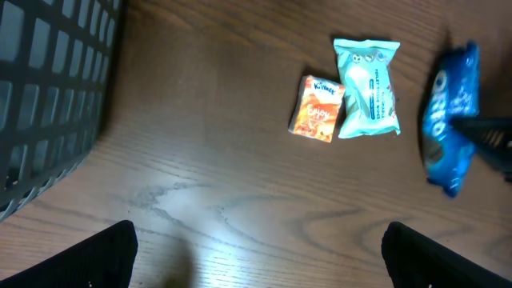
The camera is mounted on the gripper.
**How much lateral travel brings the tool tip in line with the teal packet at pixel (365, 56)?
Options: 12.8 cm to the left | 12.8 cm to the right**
12.8 cm to the right

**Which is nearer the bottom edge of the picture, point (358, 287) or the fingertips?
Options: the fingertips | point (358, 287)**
point (358, 287)

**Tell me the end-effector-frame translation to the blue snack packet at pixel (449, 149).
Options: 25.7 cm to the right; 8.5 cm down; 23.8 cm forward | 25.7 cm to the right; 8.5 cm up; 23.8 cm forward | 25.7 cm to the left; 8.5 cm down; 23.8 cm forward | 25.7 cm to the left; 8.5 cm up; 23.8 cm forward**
25.7 cm to the right; 8.5 cm down; 23.8 cm forward

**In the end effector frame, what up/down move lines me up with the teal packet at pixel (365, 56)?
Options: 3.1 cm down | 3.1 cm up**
3.1 cm up

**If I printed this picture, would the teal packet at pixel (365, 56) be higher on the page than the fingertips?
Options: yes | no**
yes

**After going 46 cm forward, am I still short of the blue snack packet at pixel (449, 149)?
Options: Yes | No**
No

